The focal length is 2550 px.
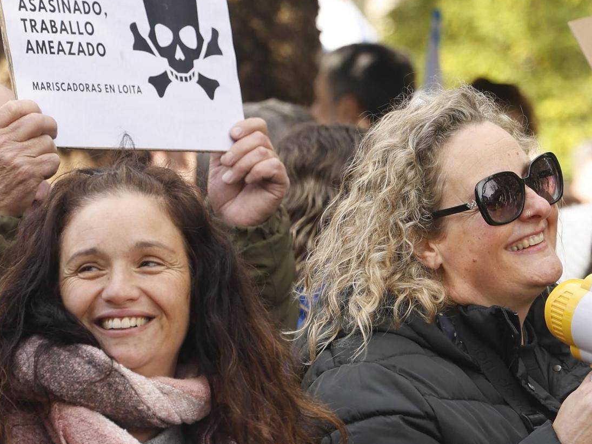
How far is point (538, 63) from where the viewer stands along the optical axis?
1619 inches

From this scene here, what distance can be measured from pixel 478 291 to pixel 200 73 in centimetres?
83

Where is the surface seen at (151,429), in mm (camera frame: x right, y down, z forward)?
(-268, 384, 4726)

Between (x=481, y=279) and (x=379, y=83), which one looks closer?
(x=481, y=279)

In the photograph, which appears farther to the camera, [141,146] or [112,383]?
[141,146]

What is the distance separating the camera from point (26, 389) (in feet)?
15.1

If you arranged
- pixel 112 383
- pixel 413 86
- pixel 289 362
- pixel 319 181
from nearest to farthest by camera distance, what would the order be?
pixel 112 383, pixel 289 362, pixel 319 181, pixel 413 86

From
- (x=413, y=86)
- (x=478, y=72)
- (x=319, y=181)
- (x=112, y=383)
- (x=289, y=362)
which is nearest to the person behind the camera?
(x=112, y=383)

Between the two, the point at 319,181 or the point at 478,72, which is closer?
the point at 319,181

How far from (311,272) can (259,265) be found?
0.31 meters

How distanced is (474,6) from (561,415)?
37.0m

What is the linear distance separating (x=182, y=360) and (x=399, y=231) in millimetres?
774

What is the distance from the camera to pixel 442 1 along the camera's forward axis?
43.3 m

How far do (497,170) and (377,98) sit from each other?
510 centimetres

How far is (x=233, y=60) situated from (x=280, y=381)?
3.58 ft

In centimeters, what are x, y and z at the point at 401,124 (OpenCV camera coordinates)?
(25, -23, 596)

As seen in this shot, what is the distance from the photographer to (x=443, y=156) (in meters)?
5.70

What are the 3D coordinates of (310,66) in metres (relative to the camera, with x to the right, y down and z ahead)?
(0.07, -0.72, 11.79)

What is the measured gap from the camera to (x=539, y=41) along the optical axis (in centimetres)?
4099

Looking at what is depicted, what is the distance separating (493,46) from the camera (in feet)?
135

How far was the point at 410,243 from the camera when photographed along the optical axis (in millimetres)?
5598

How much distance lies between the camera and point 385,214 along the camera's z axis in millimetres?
5689

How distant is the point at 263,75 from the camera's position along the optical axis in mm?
11410
